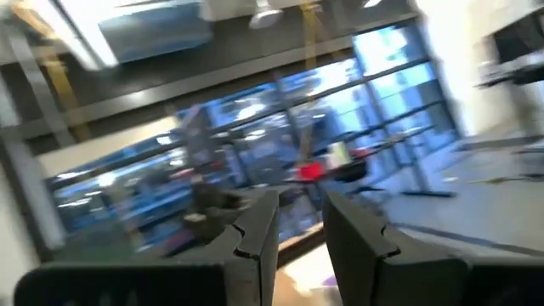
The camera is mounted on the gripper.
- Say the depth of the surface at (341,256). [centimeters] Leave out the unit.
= 8.4
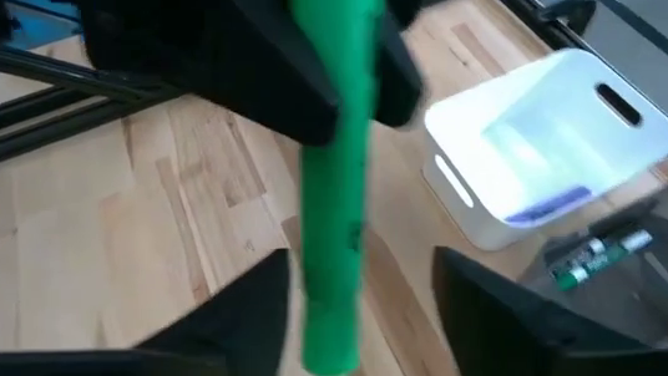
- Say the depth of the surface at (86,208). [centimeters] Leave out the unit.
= 43.8
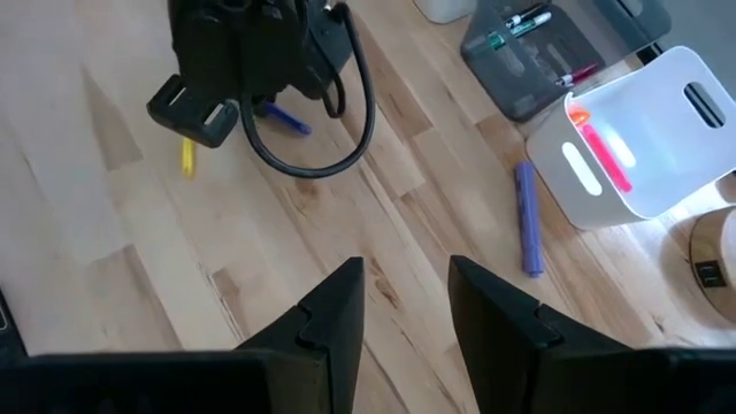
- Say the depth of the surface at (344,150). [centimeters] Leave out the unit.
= 37.9
